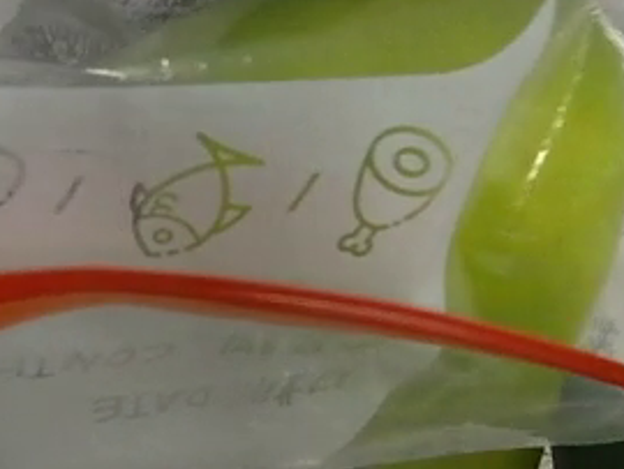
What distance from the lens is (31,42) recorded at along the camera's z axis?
0.17 m

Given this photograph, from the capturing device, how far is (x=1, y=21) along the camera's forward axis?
174mm

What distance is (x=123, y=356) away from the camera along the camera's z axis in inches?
3.47

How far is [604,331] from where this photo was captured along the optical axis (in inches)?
6.75

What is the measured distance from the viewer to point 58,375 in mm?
87
